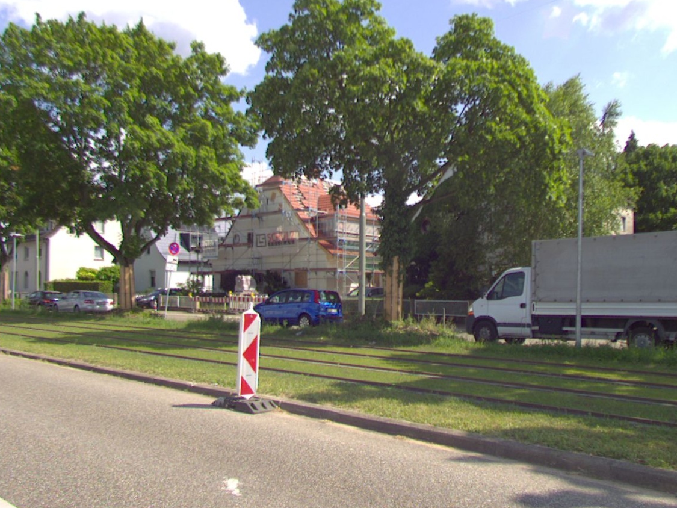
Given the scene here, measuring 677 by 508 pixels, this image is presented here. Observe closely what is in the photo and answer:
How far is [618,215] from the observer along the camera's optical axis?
23141 millimetres

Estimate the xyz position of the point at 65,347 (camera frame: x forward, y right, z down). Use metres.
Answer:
(15.43, -6.96, 2.33)

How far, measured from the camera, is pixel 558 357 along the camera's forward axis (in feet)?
42.3

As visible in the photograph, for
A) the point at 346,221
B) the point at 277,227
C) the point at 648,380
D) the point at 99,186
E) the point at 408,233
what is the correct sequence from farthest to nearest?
the point at 277,227 → the point at 346,221 → the point at 99,186 → the point at 408,233 → the point at 648,380

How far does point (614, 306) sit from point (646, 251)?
144 centimetres

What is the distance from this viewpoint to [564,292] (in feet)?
48.8

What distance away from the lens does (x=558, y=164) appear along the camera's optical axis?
16.0 m

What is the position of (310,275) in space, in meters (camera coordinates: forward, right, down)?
(40.50, -1.85, 1.45)

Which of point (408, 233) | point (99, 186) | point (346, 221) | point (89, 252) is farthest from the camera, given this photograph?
point (89, 252)

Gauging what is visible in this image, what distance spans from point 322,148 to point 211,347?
7695 millimetres

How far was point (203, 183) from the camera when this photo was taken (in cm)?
3115

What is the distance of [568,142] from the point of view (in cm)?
1675

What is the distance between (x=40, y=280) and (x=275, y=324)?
2023 inches

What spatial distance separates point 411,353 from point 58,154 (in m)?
20.2

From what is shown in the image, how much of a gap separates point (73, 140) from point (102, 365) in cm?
2660

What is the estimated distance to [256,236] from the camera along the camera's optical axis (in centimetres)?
4310

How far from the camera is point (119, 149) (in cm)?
2984

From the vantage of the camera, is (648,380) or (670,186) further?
(670,186)

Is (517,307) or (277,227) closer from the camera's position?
(517,307)

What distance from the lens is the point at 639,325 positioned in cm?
1474

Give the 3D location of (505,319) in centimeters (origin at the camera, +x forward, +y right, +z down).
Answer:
(1594, 449, 170)

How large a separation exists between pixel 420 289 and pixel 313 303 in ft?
36.9
